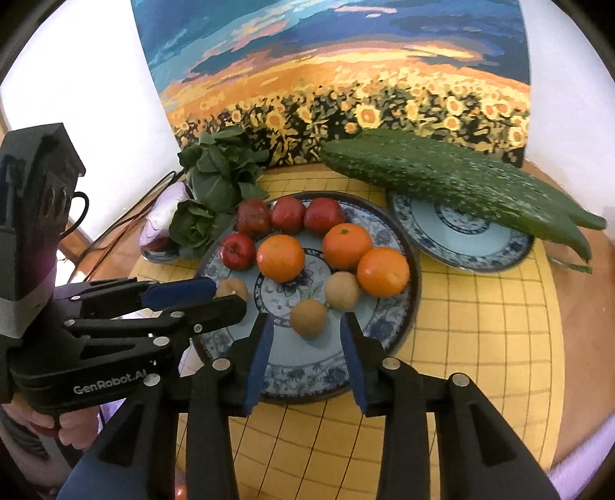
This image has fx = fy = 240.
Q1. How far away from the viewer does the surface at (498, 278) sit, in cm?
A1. 13.9cm

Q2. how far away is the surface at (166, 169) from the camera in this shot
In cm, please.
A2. 37.6cm

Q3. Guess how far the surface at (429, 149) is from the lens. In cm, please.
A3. 16.7cm

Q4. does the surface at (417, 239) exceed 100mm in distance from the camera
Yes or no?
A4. Yes

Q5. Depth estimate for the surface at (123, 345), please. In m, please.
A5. 0.067m

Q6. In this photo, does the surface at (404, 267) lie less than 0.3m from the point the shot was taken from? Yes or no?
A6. Yes

